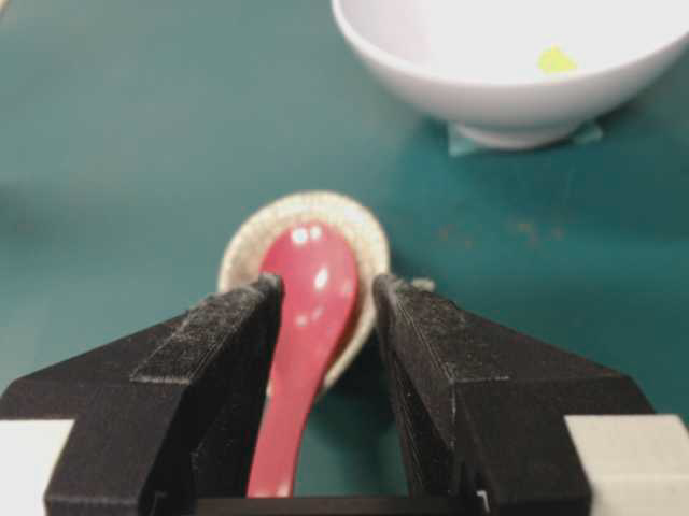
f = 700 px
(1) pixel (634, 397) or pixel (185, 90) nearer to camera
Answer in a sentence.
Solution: Of pixel (634, 397) and pixel (185, 90), the shallower in depth is pixel (634, 397).
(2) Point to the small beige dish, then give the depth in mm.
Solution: (361, 232), 257 millimetres
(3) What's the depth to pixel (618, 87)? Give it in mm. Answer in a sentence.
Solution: The scene depth at pixel (618, 87) is 240 millimetres.
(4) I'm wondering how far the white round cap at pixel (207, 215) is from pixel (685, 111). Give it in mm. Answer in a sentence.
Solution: I can't find the white round cap in this picture.
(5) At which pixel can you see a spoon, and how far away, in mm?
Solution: (306, 297), 251 millimetres
